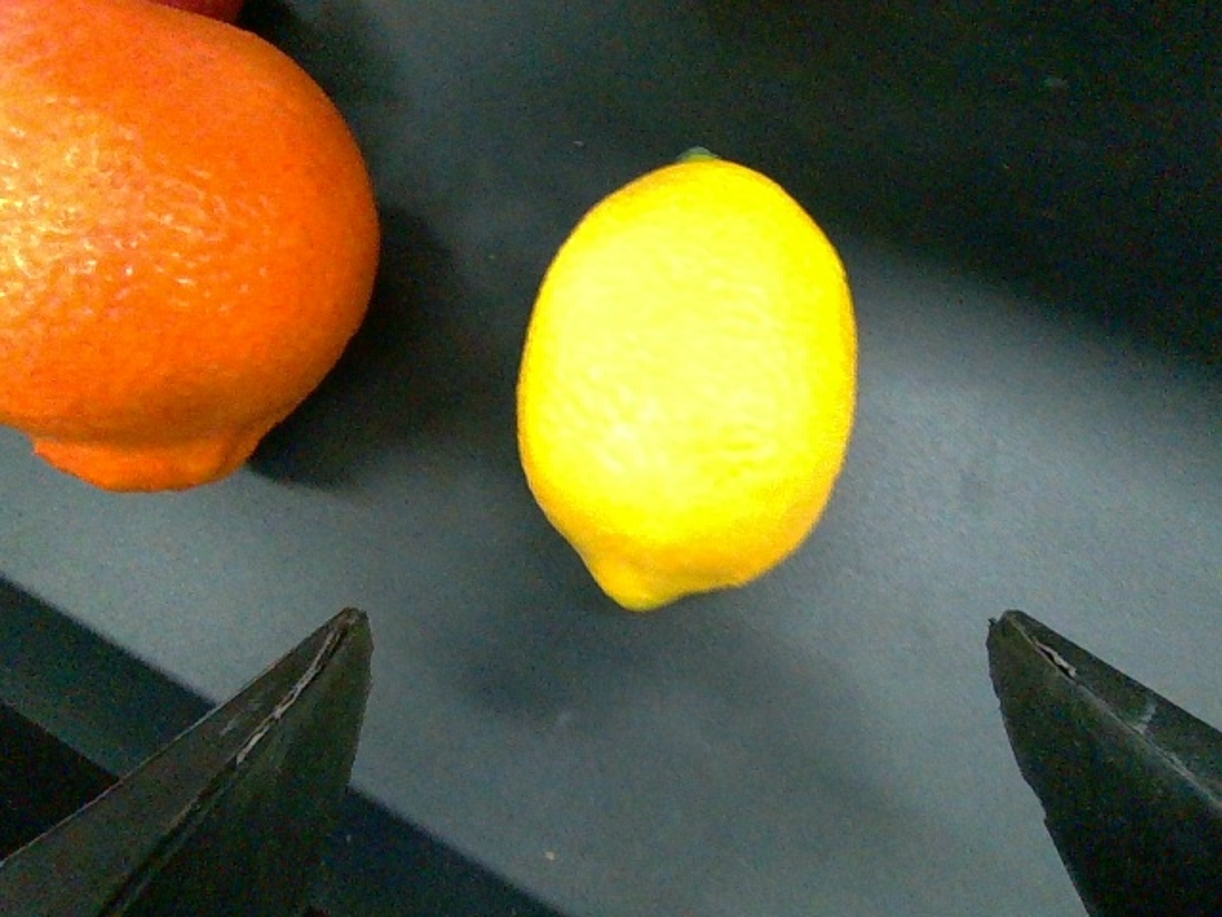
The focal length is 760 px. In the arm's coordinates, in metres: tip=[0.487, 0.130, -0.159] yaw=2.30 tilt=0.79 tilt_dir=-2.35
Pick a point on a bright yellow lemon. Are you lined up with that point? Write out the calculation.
Bright yellow lemon: pixel (686, 373)
Where the gripper would land if lowered vertically: (666, 651)
Gap right in the image ≈ 0.003 m
Gap up in the image ≈ 0.036 m
Image right, in the arm's axes = (cos(yaw), sin(yaw)) = (cos(2.30), sin(2.30)) = (-0.666, 0.746)
Image up, in the arm's axes = (-sin(yaw), cos(yaw)) = (-0.746, -0.666)
Move = gap right × image right + gap up × image up = 0.003 × (-0.666, 0.746) + 0.036 × (-0.746, -0.666) = (-0.029, -0.022) m
Goal = tip + move = (0.487, 0.130) + (-0.029, -0.022) = (0.458, 0.108) m
Distance to move = √((-0.029)² + (-0.022)²) = 0.036 m
Lined up (within 0.02 m)? 0.036 ≥ 0.02, so no
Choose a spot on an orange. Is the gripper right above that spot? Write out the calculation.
Orange: pixel (165, 230)
Where the gripper would land if lowered vertically: (666, 651)
Gap right in the image ≈ -0.074 m
Gap up in the image ≈ 0.058 m
Image right, in the arm's axes = (cos(yaw), sin(yaw)) = (cos(2.30), sin(2.30)) = (-0.666, 0.746)
Image up, in the arm's axes = (-sin(yaw), cos(yaw)) = (-0.746, -0.666)
Move = gap right × image right + gap up × image up = -0.074 × (-0.666, 0.746) + 0.058 × (-0.746, -0.666) = (0.006, -0.094) m
Goal = tip + move = (0.487, 0.130) + (0.006, -0.094) = (0.493, 0.036) m
Distance to move = √(0.006² + (-0.094)²) = 0.094 m
Lined up (within 0.02 m)? 0.094 ≥ 0.02, so no
